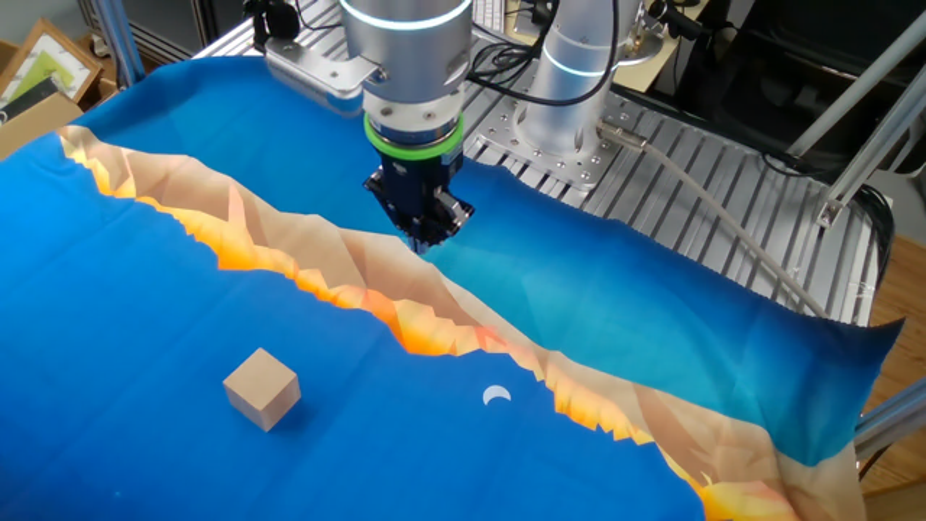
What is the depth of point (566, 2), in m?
0.96
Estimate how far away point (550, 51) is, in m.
1.03
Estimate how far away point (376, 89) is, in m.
0.51
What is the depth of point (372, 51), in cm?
48.3
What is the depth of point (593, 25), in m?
0.95
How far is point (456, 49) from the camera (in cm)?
49.5
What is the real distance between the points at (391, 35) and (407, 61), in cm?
2.4
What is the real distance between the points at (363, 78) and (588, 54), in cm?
57.0
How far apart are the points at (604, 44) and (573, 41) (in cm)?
4.5
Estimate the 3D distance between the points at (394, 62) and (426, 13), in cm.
4.8
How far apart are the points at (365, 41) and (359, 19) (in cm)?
1.6
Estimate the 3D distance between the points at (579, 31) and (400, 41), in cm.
57.1
